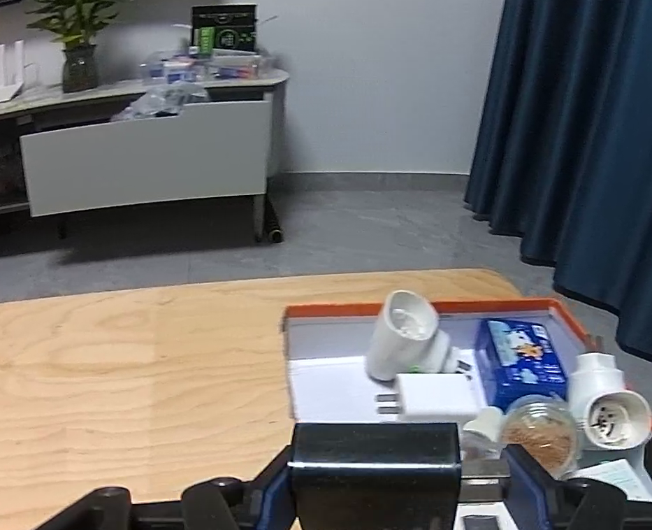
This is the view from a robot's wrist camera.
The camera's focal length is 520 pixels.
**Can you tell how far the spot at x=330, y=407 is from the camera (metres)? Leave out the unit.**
0.359

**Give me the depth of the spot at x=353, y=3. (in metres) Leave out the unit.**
1.505

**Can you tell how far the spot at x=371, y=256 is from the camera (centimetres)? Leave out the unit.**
142.0

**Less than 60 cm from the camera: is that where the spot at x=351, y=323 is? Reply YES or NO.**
YES

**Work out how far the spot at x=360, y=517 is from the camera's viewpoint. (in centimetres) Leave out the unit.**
12.1

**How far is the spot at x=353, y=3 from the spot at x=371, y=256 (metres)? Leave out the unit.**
0.814

